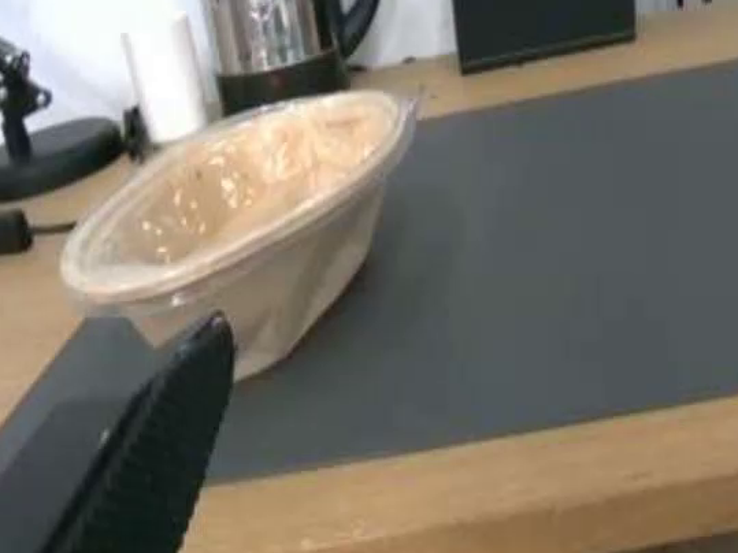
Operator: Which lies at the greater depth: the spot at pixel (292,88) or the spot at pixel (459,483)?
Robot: the spot at pixel (292,88)
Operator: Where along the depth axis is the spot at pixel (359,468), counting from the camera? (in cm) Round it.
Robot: 26 centimeters
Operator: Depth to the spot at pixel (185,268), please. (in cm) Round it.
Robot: 27 centimeters
